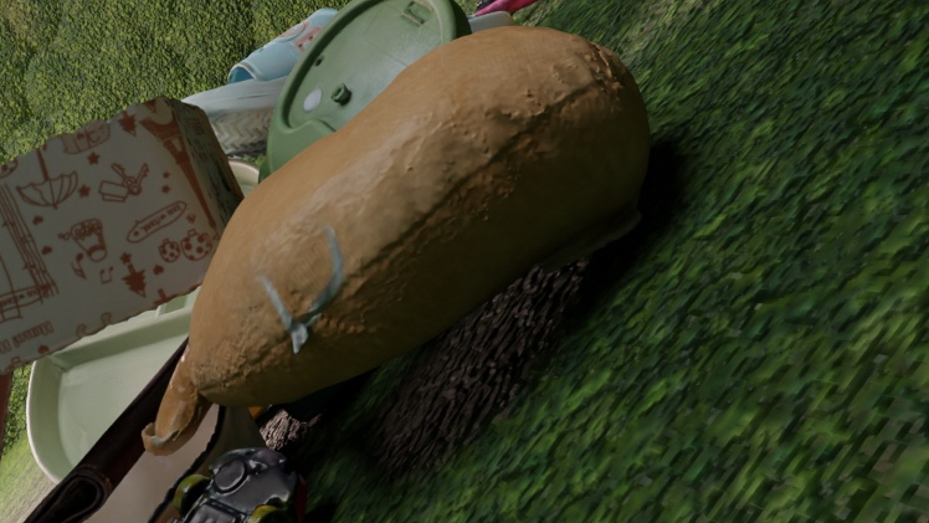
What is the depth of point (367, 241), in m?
0.344
